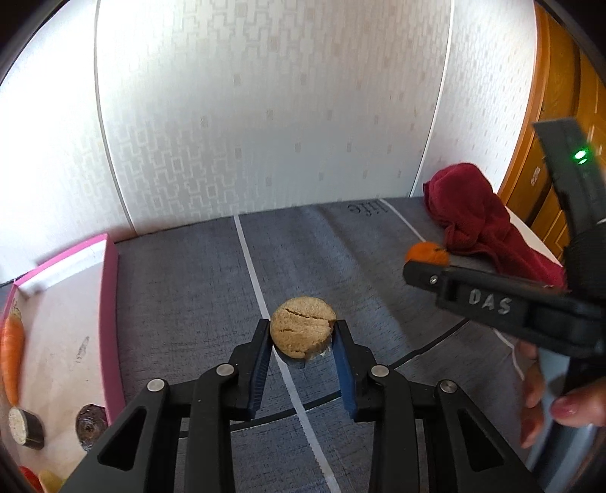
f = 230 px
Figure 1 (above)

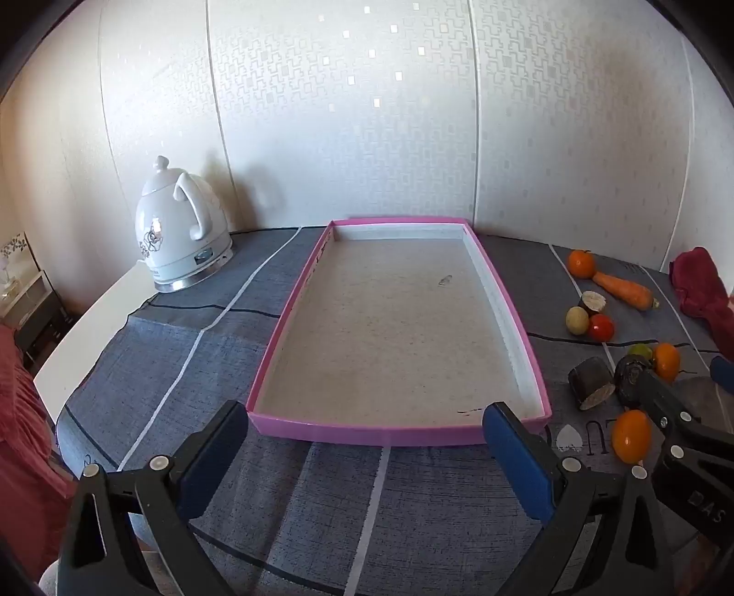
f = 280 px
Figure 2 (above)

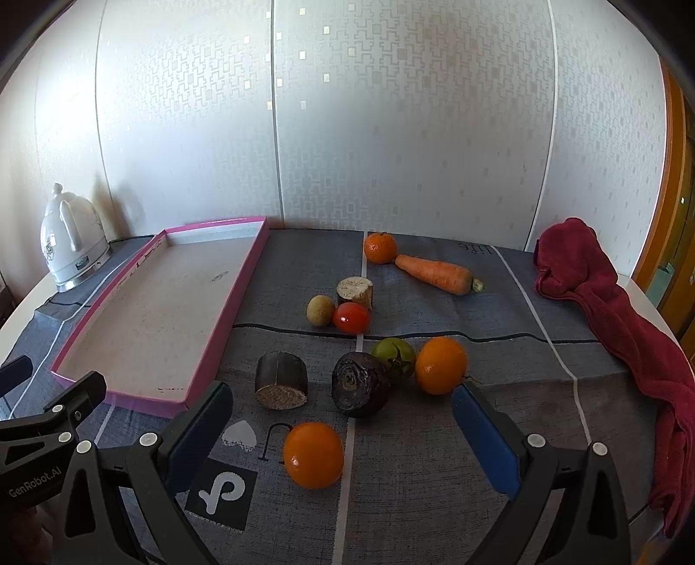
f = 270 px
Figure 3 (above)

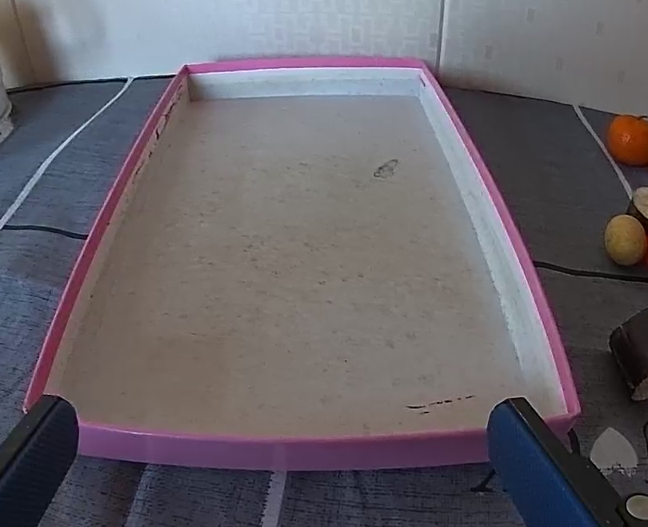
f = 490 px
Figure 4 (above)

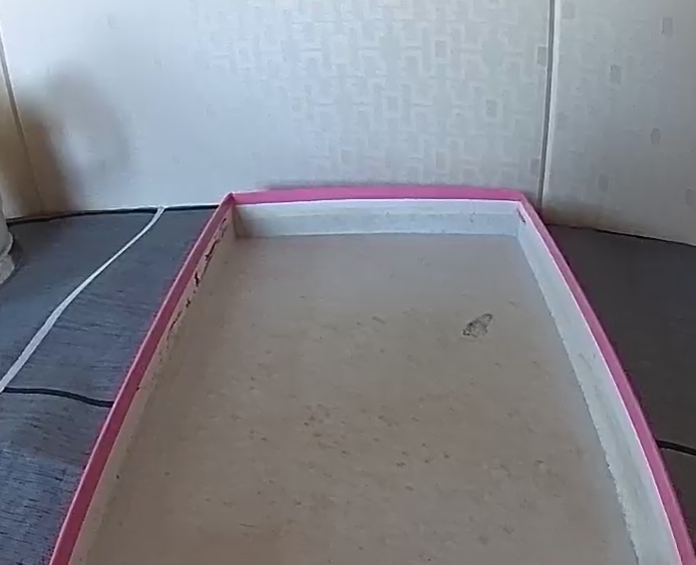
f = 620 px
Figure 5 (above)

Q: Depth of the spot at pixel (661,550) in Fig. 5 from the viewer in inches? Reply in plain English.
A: It's about 6.3 inches away.
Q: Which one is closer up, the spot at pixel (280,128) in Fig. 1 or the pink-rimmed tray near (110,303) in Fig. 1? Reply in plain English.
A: Looks like the pink-rimmed tray near (110,303) in Fig. 1.
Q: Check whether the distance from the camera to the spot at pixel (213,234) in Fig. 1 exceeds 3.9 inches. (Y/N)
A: Y
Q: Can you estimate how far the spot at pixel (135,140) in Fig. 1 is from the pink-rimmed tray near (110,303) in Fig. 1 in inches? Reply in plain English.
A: About 5.8 inches.
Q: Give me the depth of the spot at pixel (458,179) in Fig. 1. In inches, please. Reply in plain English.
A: Maybe 9.6 inches.
